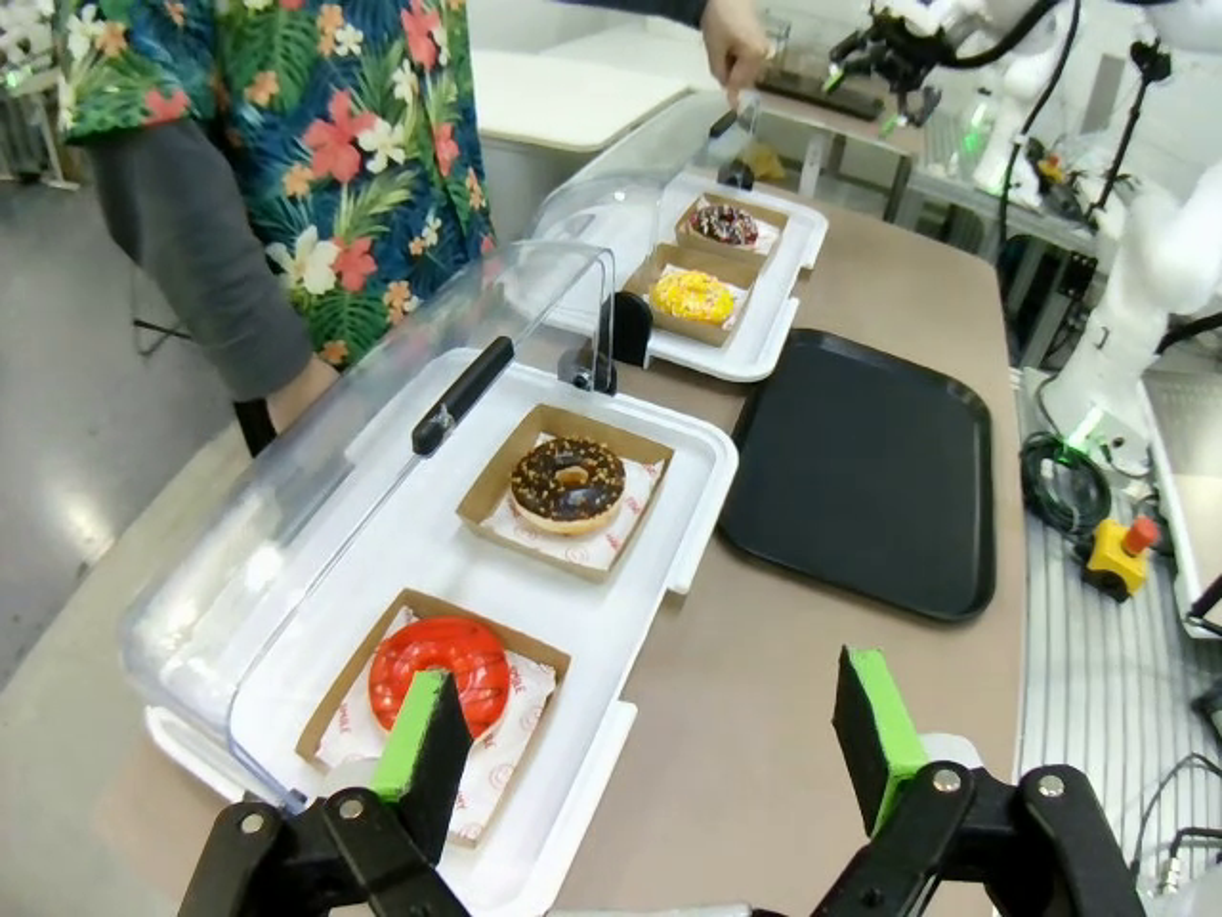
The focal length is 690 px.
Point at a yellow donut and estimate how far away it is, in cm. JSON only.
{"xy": [684, 295], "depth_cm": 74.2}
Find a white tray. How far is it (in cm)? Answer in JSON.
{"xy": [413, 543], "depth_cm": 52.9}
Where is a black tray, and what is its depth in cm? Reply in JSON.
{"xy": [863, 486], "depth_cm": 61.9}
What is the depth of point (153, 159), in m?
0.37
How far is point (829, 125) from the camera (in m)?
1.34
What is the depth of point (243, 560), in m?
0.32
